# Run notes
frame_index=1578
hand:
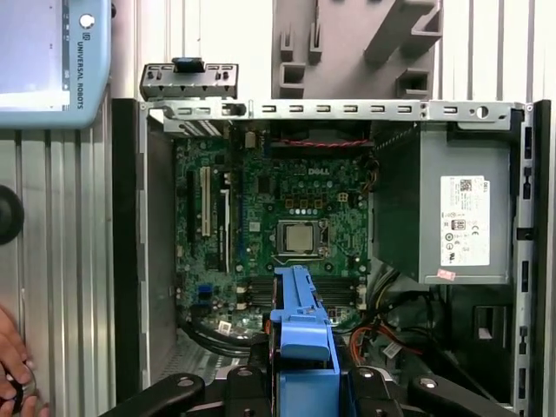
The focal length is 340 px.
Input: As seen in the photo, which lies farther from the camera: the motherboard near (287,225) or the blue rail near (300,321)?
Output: the motherboard
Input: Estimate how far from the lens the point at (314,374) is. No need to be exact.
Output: about 0.12 m
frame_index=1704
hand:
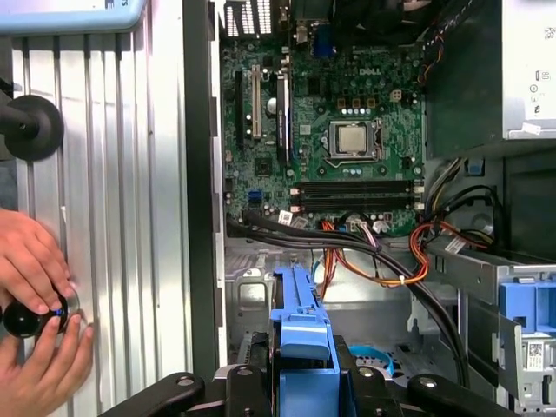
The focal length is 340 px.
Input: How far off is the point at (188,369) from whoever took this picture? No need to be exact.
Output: about 0.45 m
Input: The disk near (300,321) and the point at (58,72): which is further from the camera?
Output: the point at (58,72)
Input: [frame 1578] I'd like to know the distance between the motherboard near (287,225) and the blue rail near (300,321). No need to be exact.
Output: about 0.29 m
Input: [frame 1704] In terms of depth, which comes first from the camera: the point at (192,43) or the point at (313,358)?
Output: the point at (313,358)
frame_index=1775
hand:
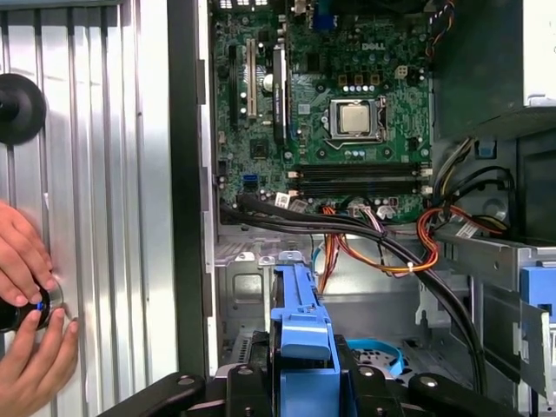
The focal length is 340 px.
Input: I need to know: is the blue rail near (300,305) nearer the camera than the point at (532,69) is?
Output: yes
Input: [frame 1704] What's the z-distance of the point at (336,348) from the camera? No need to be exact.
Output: about 0.13 m
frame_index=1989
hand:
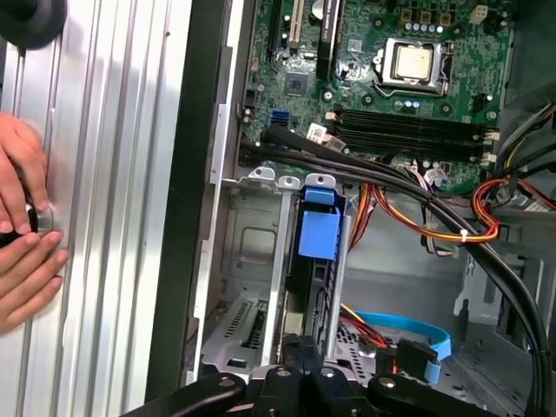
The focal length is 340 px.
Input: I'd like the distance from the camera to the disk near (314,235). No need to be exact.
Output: about 0.20 m
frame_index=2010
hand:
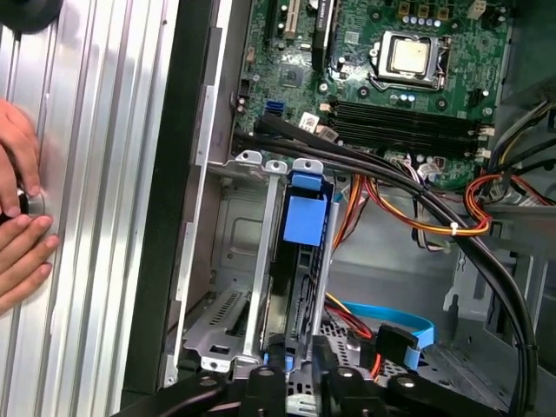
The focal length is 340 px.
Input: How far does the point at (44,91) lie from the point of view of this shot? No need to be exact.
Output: about 0.37 m
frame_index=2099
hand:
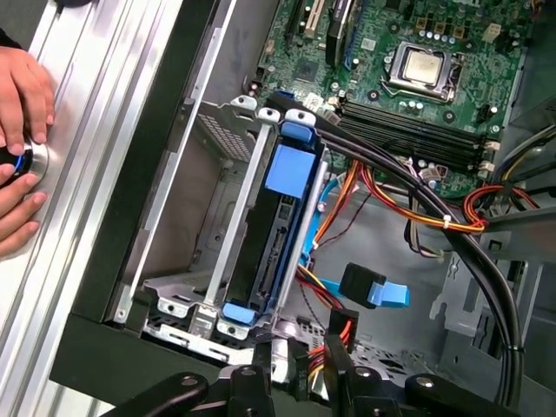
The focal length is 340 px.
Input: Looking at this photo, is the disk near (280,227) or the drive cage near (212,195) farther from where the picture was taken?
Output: the drive cage
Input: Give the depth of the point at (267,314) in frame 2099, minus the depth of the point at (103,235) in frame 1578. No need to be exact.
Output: -0.26 m
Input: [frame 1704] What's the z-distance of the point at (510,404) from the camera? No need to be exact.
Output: about 0.29 m
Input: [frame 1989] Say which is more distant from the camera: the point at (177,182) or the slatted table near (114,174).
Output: the slatted table near (114,174)
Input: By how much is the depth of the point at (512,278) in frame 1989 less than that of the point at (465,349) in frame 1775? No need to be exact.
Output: 0.09 m
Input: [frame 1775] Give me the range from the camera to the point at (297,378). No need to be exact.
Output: about 0.11 m
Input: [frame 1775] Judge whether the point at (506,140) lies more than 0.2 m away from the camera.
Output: yes
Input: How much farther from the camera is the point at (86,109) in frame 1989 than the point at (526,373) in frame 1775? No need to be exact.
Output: 0.13 m
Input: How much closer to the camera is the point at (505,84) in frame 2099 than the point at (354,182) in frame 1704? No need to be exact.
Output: 0.08 m
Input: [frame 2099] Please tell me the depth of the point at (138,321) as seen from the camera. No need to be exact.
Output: about 0.18 m
